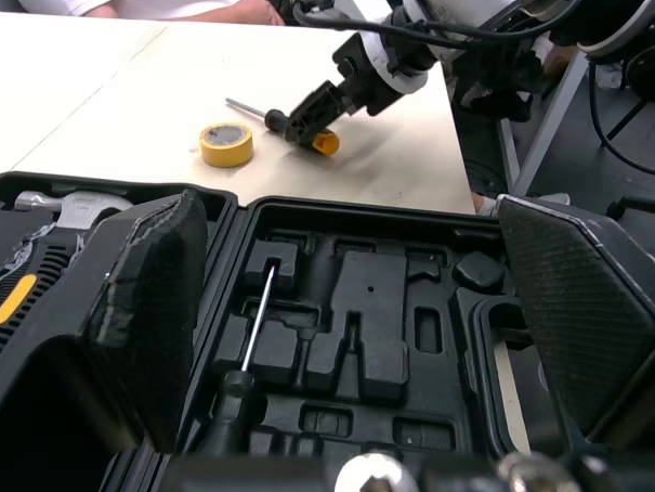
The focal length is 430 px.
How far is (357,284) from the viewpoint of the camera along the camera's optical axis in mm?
250

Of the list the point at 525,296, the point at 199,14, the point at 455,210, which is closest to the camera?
the point at 525,296

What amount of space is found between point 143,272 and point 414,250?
24.5cm

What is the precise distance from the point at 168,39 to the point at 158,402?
25.60 inches

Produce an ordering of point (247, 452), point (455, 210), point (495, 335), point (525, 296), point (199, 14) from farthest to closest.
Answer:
1. point (199, 14)
2. point (455, 210)
3. point (495, 335)
4. point (247, 452)
5. point (525, 296)

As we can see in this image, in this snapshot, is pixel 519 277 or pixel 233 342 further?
pixel 233 342

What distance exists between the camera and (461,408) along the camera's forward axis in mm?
213

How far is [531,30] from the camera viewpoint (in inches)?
10.30

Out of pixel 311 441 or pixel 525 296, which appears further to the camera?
pixel 311 441

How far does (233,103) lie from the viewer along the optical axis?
1.468ft

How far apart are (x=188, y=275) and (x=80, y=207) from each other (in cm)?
23.6

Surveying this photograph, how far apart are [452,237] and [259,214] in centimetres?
13.0

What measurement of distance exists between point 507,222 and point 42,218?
27.9 cm

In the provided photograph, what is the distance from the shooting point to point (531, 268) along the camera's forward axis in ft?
0.284

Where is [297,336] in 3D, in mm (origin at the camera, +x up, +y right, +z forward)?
(-47, -16, 221)

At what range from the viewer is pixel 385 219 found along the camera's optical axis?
28.4cm

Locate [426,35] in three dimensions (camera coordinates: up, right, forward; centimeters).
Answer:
(14.0, 6.5, 27.9)

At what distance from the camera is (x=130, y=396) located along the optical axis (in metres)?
0.060

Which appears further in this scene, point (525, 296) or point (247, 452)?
point (247, 452)

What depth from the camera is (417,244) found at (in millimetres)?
292

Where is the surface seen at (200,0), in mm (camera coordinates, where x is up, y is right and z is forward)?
(495, -255, 842)

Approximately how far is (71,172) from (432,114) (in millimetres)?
355

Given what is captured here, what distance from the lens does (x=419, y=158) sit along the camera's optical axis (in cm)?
39.2
